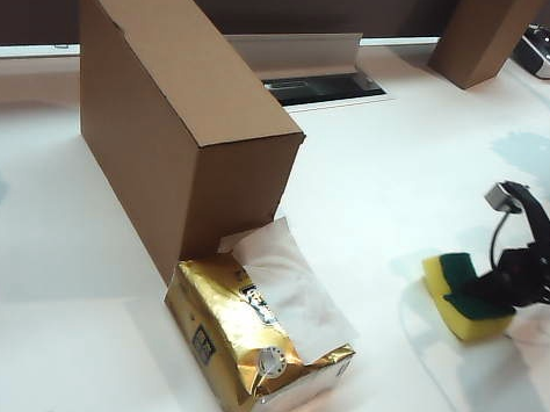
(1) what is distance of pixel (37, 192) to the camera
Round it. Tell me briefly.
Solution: Somewhere near 21 inches.
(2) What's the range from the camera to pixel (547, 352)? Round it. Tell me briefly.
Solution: 22 inches or so.
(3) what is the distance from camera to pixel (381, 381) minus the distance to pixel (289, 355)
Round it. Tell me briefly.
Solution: 3 inches.
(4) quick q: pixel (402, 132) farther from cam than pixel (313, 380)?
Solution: Yep.
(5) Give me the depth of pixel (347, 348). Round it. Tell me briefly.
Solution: Looks like 17 inches.
